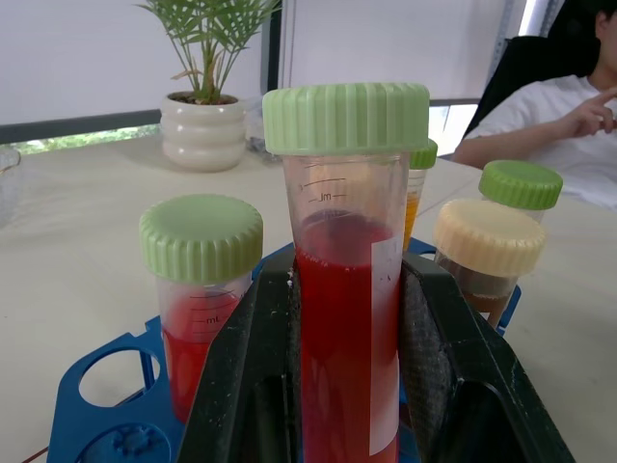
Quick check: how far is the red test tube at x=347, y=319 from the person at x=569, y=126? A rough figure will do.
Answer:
Approximately 93cm.
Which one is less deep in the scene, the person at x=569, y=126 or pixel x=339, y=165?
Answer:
Looks like pixel x=339, y=165.
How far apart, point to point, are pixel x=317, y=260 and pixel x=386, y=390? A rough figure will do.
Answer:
I get 4cm.
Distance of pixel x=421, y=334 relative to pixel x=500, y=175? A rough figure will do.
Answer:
They're about 14cm apart.
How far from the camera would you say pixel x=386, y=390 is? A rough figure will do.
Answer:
Depth: 9cm.
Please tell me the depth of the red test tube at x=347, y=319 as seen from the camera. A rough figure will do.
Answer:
Roughly 8cm from the viewpoint.
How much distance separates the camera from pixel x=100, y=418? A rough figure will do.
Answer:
That's 13cm.
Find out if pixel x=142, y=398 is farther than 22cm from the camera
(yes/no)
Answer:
no
